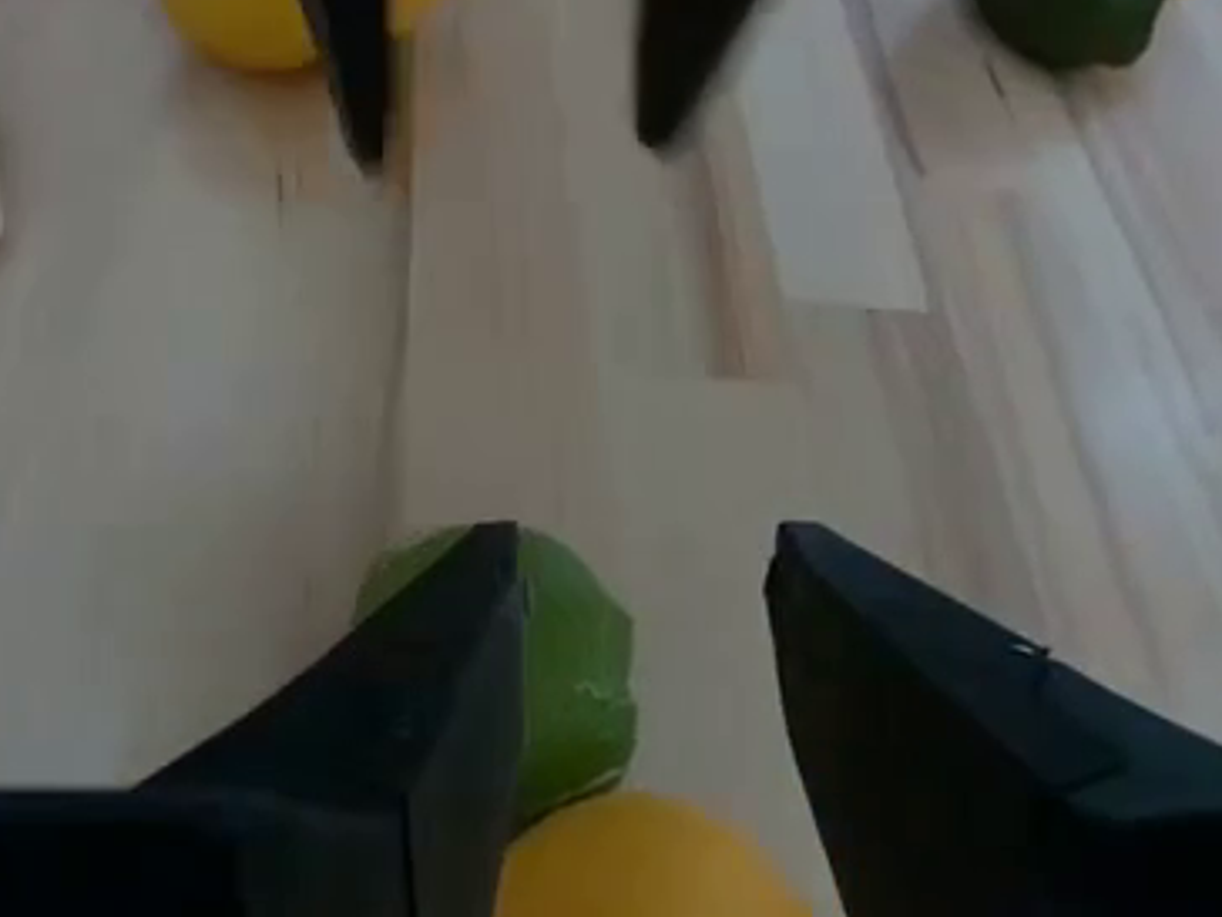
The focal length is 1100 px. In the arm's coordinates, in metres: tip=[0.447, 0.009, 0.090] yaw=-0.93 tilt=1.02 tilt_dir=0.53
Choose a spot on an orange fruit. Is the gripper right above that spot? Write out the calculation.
Orange fruit: at (626, 908)
Spot straight below the gripper: (555, 766)
Offset right in the picture: about 0.007 m
Offset up in the picture: about -0.021 m
Picture right, in the arm's axes = (cos(yaw), sin(yaw)) = (cos(-0.93), sin(-0.93)) = (0.598, -0.802)
Picture up, in the arm's axes = (-sin(yaw), cos(yaw)) = (0.802, 0.598)
Move = offset right * picture right + offset up * picture up = 0.007 * (0.598, -0.802) + (-0.021) * (0.802, 0.598) = (-0.013, -0.018) m
New position = tip + move = (0.447, 0.009) + (-0.013, -0.018) = (0.434, -0.009) m
Length of the move = sqrt((-0.013)^2 + (-0.018)^2) = 0.022 m
Lined up (within 0.02 m)? 0.022 >= 0.02, so no
